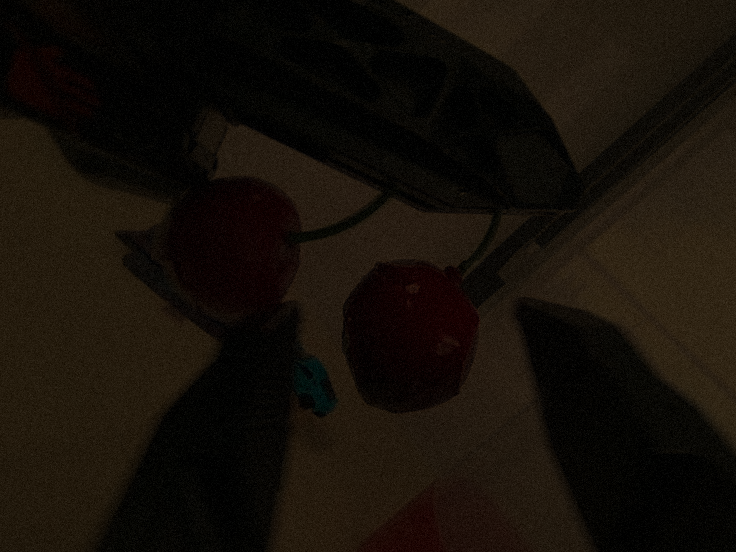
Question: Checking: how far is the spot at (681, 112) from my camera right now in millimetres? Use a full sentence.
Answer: The spot at (681, 112) appears at a camera distance of 667 mm.

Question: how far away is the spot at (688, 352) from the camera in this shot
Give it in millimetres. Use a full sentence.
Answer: The spot at (688, 352) lies at roughly 641 mm from the camera.

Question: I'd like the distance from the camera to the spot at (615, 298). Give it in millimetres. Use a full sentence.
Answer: The spot at (615, 298) sits 681 mm from the camera.

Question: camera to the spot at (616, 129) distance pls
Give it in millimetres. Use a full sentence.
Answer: The distance between the lens and the spot at (616, 129) is 701 mm.

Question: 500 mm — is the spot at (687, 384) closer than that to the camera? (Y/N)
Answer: N.

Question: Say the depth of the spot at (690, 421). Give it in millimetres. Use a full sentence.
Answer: The camera's distance to the spot at (690, 421) comes out to 61 mm.

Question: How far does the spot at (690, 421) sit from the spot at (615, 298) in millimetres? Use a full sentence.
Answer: Measured in 3D, the distance from the spot at (615, 298) to the spot at (690, 421) is 703 mm.

